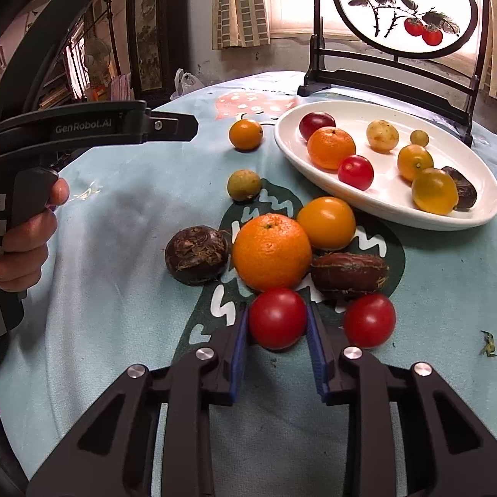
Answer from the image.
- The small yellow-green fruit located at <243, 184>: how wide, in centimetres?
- I'd put it at 2.9 centimetres.
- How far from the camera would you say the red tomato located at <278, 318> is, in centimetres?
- The camera is 10.5 centimetres from the red tomato located at <278, 318>.
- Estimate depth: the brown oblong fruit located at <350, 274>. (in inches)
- It's about 4.3 inches away.
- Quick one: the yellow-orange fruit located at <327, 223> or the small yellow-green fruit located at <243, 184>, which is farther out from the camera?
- The small yellow-green fruit.
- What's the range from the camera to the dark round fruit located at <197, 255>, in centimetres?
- Roughly 13.6 centimetres from the viewpoint.
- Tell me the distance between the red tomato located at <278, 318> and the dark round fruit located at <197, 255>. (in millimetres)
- 64 millimetres or so.
